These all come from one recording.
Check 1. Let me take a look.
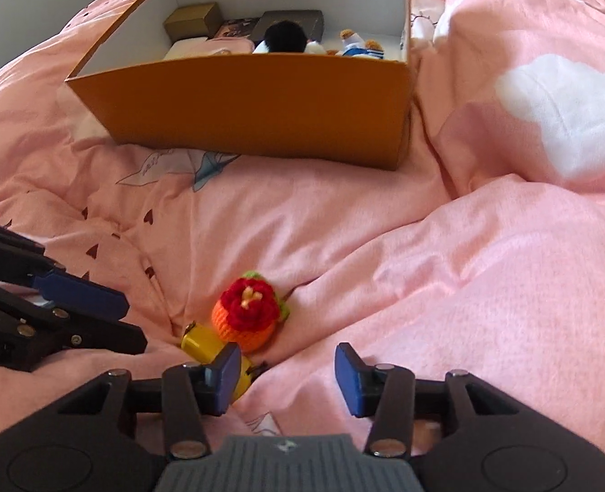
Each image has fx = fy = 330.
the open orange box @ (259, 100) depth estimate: 23.3 centimeters.
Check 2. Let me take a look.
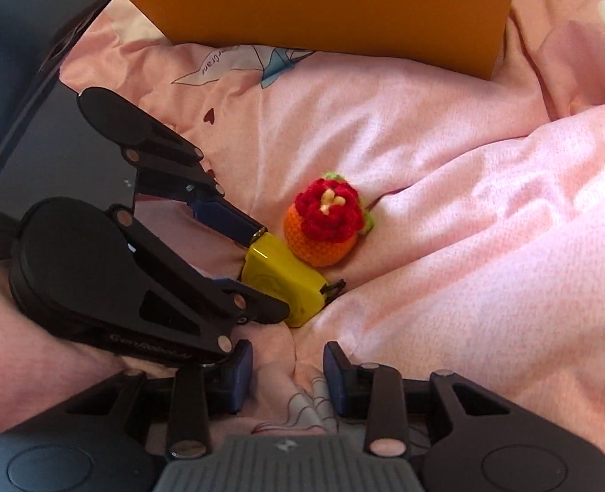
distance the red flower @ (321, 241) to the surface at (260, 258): 3.3 centimeters.
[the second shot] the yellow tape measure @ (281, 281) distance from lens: 17.5 centimeters.
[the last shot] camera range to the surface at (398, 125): 19.2 centimeters.
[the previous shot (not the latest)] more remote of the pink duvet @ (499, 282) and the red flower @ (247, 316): The red flower.
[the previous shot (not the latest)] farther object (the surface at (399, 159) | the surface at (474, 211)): The surface at (399, 159).
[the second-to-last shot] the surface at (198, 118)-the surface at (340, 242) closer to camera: The surface at (340, 242).
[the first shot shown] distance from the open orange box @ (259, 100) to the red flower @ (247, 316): 15.3 centimeters.
